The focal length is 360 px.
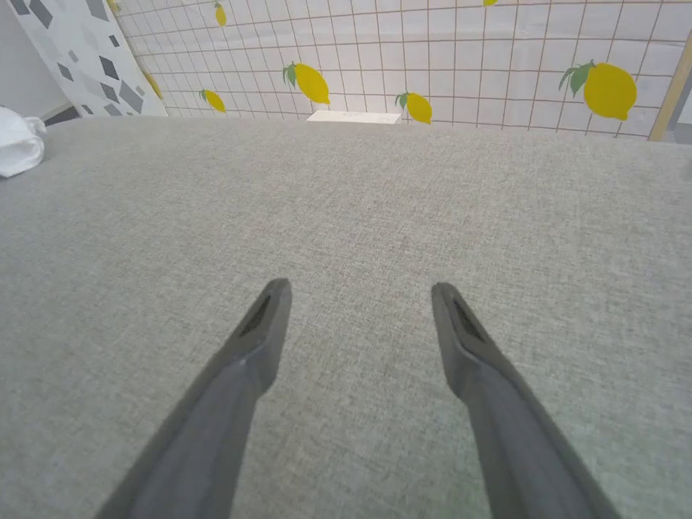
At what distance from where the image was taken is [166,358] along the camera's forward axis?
0.142m

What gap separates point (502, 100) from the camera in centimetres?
66.6

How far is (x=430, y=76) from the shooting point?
2.278 ft

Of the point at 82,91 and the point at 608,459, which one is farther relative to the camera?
the point at 82,91

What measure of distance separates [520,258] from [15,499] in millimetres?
205

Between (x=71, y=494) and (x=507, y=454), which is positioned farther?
(x=71, y=494)

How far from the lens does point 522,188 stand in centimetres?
18.6

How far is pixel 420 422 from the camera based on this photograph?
0.110 metres

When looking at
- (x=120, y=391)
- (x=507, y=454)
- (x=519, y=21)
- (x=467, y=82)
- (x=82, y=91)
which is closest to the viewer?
(x=507, y=454)

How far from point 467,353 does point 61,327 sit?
0.182 metres

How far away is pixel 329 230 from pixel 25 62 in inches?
81.79

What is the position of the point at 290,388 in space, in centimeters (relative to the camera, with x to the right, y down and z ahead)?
(-1.9, 4.5, 12.4)

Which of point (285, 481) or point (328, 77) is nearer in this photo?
point (285, 481)

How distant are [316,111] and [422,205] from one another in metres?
0.767

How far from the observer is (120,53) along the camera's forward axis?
1029 mm

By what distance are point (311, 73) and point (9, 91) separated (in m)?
1.553

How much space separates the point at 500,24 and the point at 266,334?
70.1cm

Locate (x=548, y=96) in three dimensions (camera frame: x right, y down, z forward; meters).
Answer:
(0.363, -0.291, 0.625)

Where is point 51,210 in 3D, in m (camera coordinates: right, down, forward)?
(-0.211, -0.035, 0.253)

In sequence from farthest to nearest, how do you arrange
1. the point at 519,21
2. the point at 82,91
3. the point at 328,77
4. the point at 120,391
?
the point at 82,91, the point at 328,77, the point at 519,21, the point at 120,391

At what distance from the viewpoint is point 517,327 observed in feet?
0.417

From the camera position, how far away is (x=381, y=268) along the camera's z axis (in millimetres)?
157

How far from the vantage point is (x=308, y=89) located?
0.837 m
